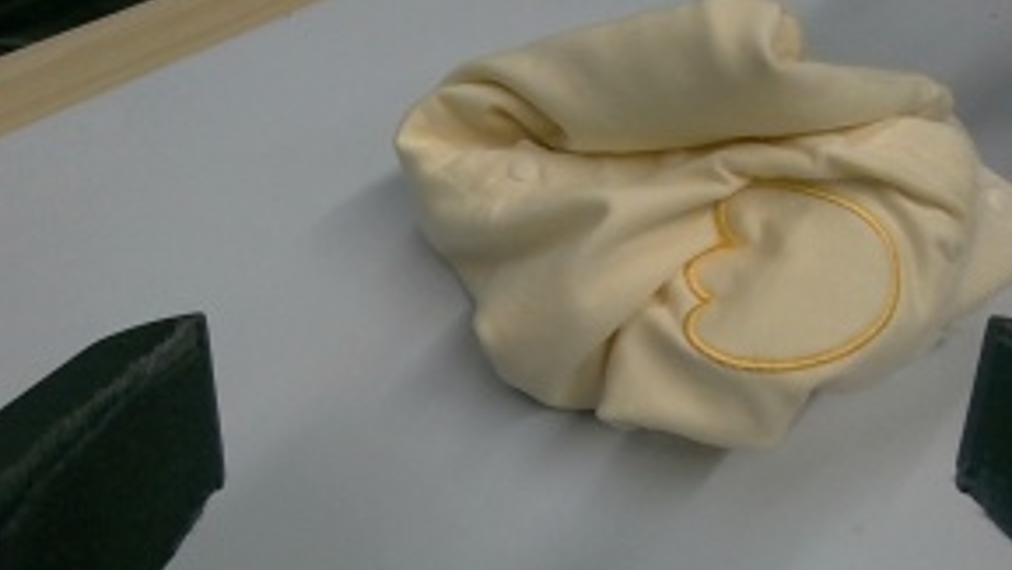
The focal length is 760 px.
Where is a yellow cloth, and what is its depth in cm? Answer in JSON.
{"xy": [719, 222], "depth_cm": 21.4}
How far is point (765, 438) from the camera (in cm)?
19.8
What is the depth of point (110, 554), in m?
0.067
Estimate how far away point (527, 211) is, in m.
0.217
